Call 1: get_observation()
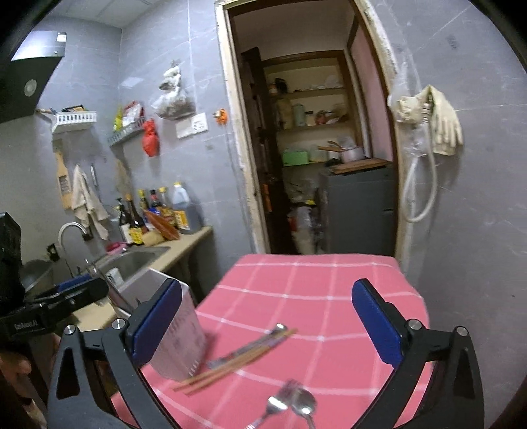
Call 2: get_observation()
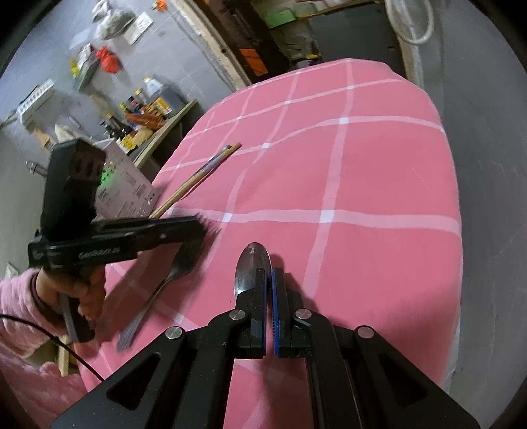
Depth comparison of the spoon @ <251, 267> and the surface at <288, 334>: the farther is the spoon @ <251, 267>.
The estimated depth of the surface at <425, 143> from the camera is 11.3 cm.
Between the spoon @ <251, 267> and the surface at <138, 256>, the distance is 19.2 cm.
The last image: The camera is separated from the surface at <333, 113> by 18.9 cm.
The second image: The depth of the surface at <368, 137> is 14.2 cm.
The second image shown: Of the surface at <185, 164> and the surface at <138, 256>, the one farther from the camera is the surface at <185, 164>.
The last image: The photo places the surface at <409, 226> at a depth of 9.7 cm.
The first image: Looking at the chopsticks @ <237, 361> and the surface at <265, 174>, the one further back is the surface at <265, 174>.
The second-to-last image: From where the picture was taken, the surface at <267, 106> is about 155.6 cm away.
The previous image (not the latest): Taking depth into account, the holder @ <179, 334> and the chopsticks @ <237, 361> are 11.0 cm apart.
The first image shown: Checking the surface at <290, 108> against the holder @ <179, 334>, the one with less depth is the holder @ <179, 334>.
